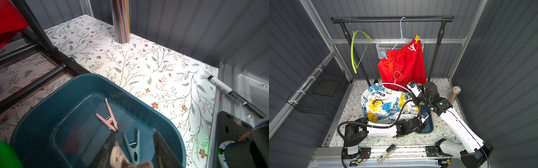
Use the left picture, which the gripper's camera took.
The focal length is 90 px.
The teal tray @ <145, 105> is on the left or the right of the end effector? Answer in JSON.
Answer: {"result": "right"}
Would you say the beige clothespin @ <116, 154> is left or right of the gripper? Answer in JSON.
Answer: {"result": "left"}
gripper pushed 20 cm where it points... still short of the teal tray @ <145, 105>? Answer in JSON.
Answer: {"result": false}
